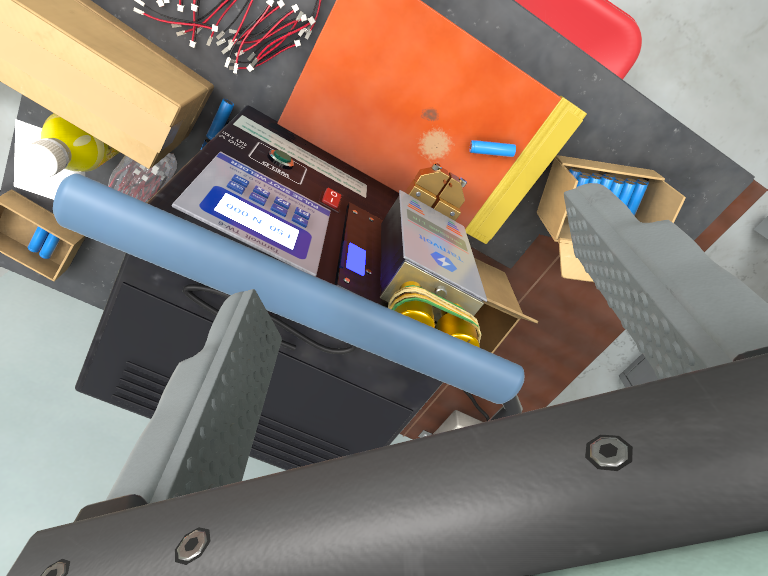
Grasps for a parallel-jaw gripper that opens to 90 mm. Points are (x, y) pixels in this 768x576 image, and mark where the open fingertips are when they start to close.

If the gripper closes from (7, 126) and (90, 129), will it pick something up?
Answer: No

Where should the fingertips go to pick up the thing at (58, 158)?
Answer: [[37, 126], [76, 175]]

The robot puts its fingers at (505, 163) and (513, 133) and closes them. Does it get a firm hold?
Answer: Yes

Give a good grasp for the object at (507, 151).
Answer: [[489, 163], [495, 129]]

